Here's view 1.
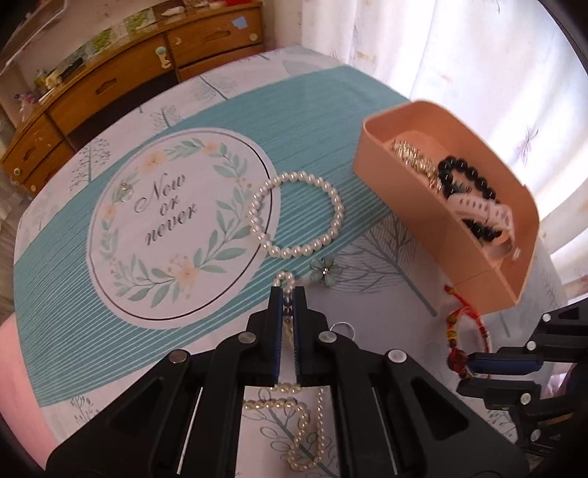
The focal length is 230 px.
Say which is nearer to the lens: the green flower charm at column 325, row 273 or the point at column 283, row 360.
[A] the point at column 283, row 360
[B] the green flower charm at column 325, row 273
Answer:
A
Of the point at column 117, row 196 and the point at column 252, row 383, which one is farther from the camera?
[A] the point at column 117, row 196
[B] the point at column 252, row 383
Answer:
A
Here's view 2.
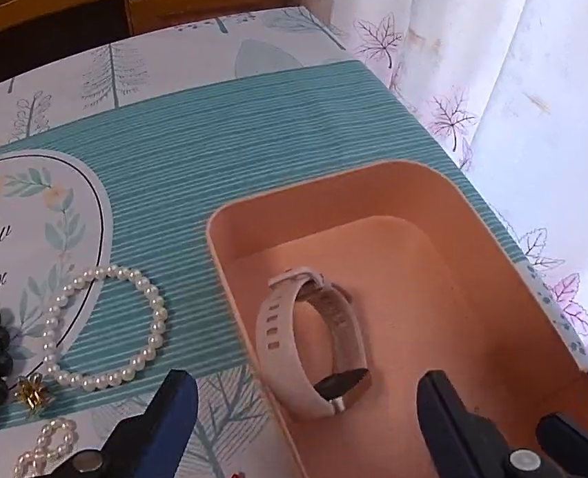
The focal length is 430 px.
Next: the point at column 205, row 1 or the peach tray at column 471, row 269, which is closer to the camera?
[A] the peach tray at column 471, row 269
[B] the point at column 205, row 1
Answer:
A
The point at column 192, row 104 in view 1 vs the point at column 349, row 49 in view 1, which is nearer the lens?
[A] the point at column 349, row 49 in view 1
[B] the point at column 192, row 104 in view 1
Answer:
B
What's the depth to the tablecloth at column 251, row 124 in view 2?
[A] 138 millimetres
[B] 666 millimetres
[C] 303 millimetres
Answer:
C
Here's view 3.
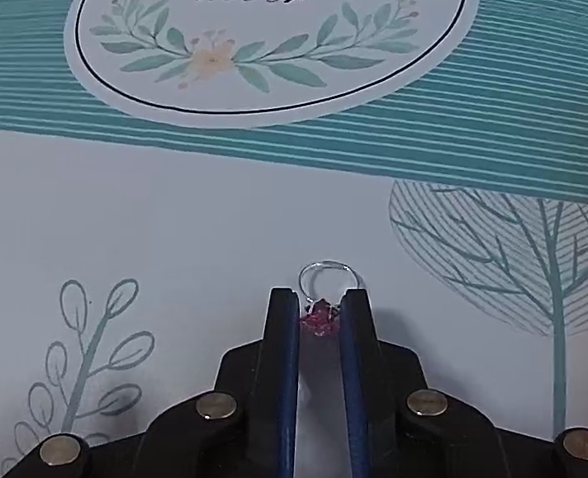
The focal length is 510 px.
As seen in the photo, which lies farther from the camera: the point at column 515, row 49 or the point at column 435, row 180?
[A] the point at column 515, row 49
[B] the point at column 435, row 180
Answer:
A
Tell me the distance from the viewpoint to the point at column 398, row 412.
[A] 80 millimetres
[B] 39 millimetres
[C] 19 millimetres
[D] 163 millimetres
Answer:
A
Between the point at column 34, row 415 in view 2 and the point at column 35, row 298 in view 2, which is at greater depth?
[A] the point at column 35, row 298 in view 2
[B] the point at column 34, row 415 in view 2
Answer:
A
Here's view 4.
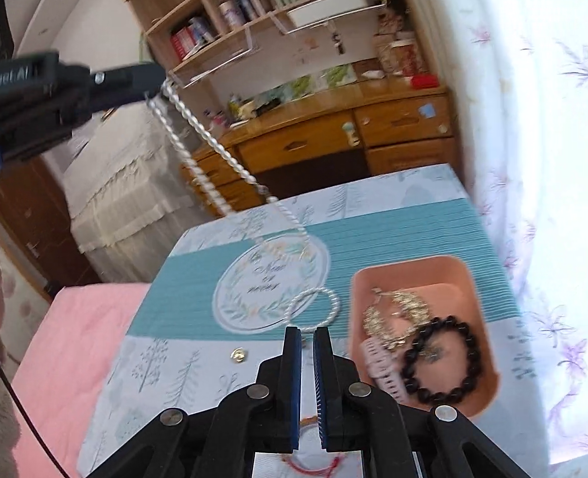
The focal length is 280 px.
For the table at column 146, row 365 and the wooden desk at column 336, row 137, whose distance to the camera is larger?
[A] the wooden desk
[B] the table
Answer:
A
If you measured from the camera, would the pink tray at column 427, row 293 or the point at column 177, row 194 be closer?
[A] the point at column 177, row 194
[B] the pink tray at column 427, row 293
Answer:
B
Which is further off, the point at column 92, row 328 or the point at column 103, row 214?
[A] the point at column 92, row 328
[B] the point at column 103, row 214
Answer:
B
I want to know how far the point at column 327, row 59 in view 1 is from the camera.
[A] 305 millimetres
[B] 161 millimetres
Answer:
A
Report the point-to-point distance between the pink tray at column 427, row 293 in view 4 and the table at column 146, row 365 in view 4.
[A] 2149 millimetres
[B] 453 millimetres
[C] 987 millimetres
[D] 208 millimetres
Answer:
B
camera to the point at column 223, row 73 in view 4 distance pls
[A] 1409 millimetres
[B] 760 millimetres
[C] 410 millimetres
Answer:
A
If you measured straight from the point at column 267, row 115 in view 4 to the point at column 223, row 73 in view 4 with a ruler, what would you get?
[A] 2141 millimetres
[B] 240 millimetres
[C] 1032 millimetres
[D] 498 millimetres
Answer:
D
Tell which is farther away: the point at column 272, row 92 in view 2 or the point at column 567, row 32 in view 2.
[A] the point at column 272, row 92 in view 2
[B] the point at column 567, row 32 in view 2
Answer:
A
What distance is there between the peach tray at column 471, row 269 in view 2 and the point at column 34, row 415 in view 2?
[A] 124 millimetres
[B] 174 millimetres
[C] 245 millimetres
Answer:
C
